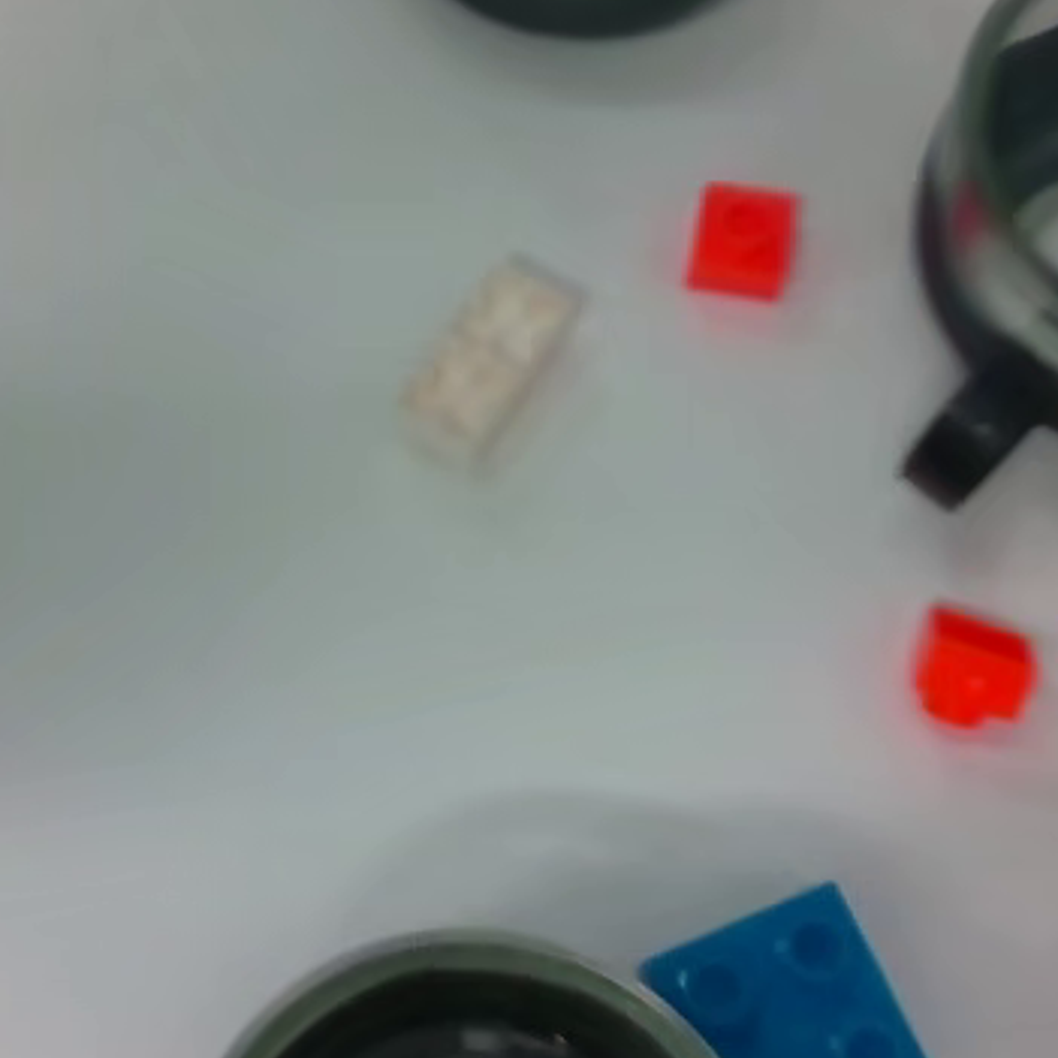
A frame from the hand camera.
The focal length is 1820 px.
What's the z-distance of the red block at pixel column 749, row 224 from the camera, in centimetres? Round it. 31
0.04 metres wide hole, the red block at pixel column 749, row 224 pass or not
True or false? true
